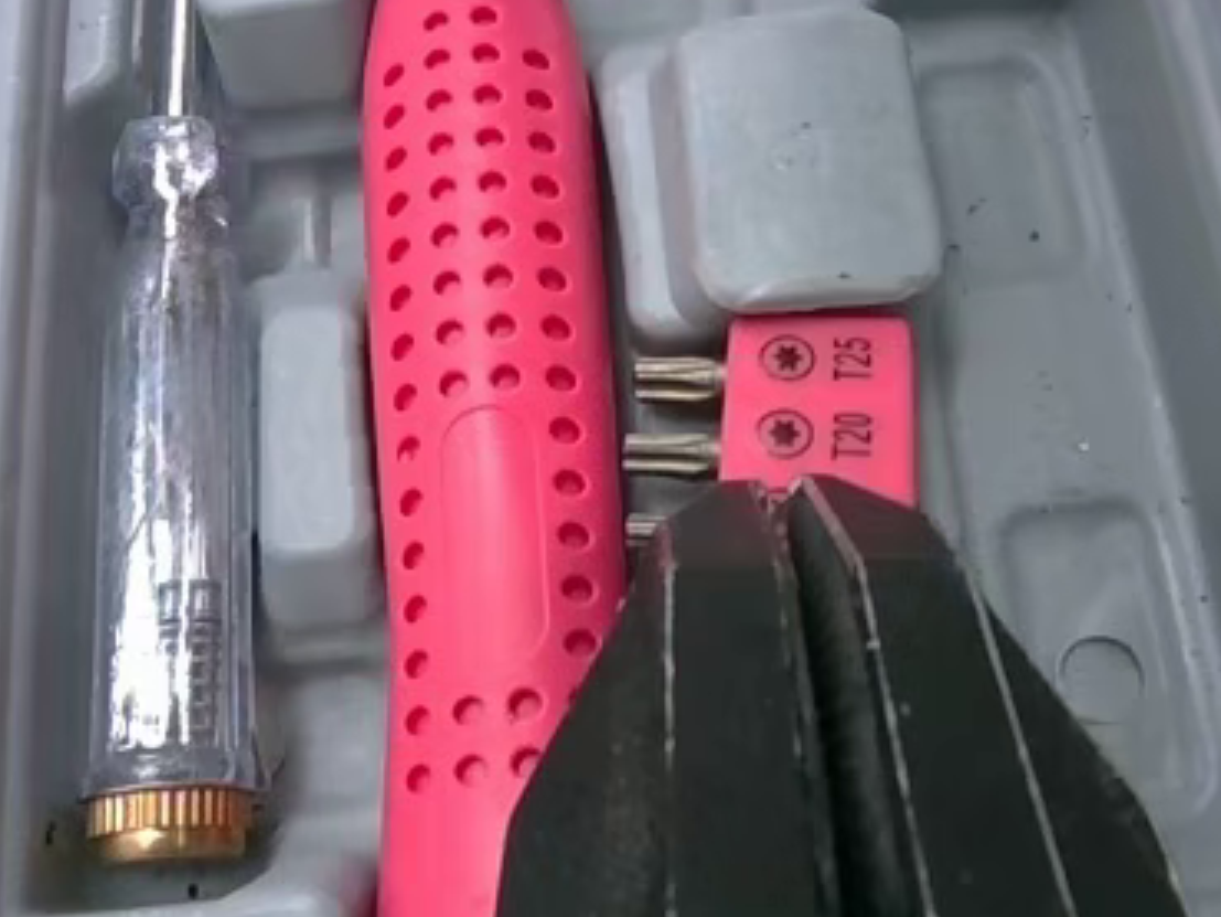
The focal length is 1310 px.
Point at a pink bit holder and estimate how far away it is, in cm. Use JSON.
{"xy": [809, 398], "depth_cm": 11.5}
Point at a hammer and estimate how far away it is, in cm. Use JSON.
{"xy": [491, 385], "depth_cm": 11.2}
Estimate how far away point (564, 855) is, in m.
0.062
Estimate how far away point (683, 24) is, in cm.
14.6
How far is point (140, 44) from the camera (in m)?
0.126
